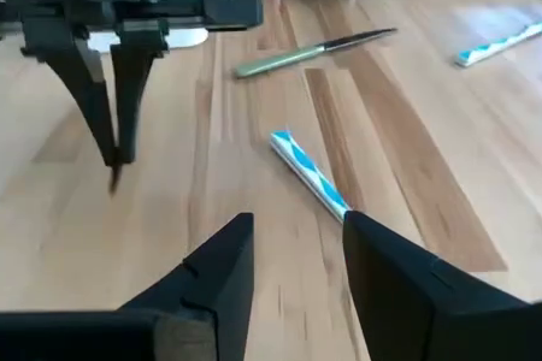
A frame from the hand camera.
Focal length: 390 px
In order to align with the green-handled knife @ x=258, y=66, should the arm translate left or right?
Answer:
Left.
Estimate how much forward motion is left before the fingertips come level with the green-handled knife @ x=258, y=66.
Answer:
11.2 inches.
